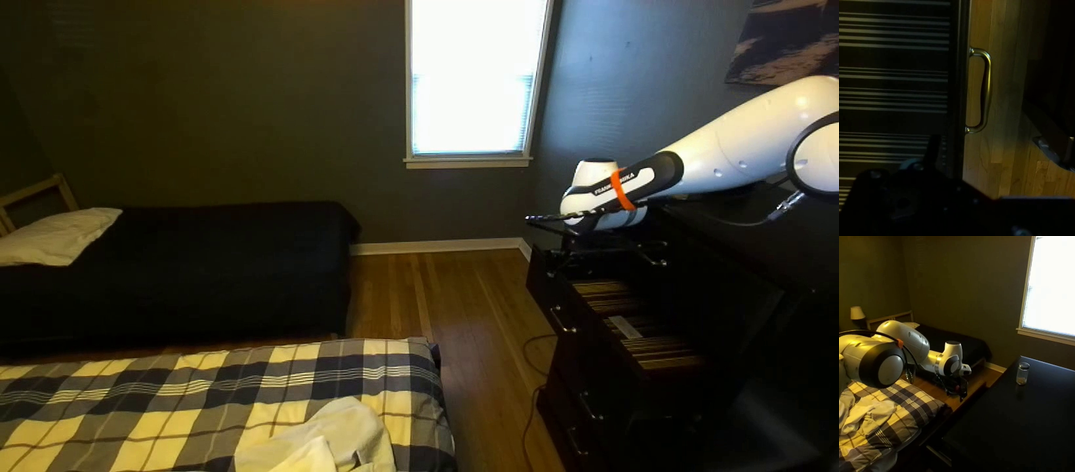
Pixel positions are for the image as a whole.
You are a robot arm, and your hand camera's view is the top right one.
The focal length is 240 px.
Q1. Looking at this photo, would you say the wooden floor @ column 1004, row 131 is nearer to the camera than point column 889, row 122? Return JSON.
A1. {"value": false}

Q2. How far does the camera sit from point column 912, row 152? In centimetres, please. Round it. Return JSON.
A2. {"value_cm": 38}

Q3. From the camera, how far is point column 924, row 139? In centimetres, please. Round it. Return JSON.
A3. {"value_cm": 37}

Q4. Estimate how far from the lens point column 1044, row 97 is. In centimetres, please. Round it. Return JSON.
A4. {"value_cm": 102}

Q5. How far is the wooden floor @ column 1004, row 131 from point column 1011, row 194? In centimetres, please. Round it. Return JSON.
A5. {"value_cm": 40}

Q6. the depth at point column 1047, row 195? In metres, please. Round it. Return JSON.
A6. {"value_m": 1.38}

